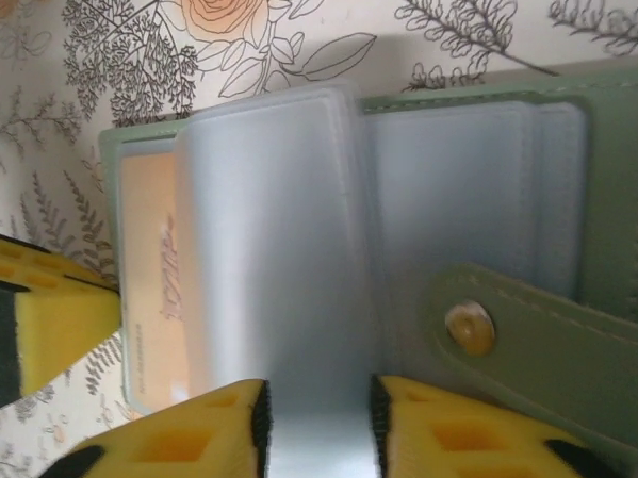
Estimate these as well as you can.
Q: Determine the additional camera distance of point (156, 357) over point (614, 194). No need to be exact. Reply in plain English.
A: The depth of point (156, 357) minus the depth of point (614, 194) comes out to 6 cm.
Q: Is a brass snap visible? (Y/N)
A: Y
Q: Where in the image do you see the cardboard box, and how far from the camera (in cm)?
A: I can't answer that: there isn't a cardboard box in the photo.
